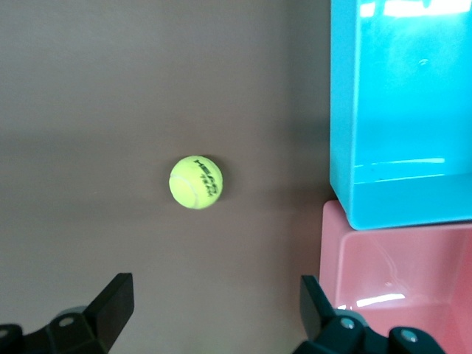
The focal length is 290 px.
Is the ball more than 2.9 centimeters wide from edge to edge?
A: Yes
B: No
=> A
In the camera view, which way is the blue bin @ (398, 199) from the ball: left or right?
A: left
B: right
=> B
